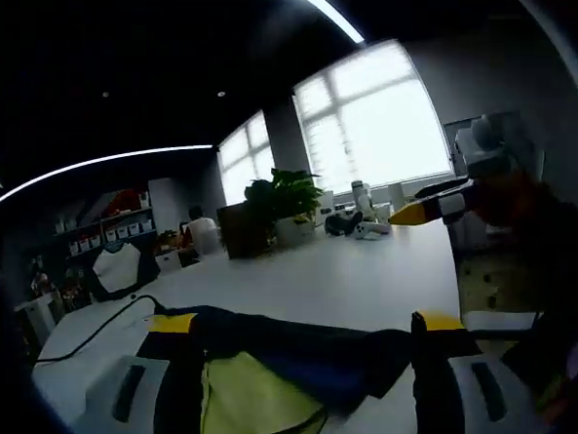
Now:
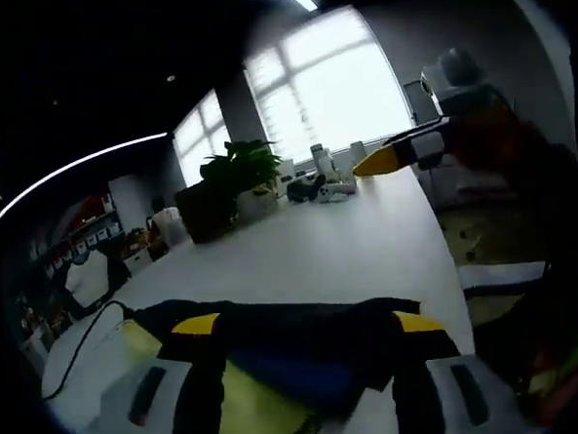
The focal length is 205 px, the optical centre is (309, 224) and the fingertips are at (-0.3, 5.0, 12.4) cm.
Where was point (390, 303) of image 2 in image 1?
[401, 333]
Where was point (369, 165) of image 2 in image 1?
[402, 216]
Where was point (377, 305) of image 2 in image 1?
[390, 335]
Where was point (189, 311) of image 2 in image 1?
[222, 318]
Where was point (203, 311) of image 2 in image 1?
[236, 320]
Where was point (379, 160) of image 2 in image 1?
[410, 213]
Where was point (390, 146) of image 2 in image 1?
[420, 203]
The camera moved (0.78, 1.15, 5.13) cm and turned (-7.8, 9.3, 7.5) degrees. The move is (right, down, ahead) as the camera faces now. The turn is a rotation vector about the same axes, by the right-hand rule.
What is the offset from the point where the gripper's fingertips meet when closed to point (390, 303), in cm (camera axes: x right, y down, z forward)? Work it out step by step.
Match in image 1: (401, 333)
Lens distortion: too large to triangulate
Estimated depth ≈ 16.8 cm
Right of the camera ≈ 7.4 cm
Down from the camera ≈ 7.2 cm
Offset = (right, down, depth) - fingertips = (7.4, 7.2, 16.8) - (-0.3, 5.0, 12.4) = (7.7, 2.2, 4.4) cm
Would closing now pinch that exact spot? no
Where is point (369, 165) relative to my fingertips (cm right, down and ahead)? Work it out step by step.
Match in image 1: (402, 216)
Lens distortion: too large to triangulate
Estimated depth ≈ 19.9 cm
Right of the camera ≈ 6.3 cm
Down from the camera ≈ -6.1 cm
Offset = (right, down, depth) - fingertips = (6.3, -6.1, 19.9) - (-0.3, 5.0, 12.4) = (6.6, -11.1, 7.5) cm
Would closing now pinch that exact spot? no
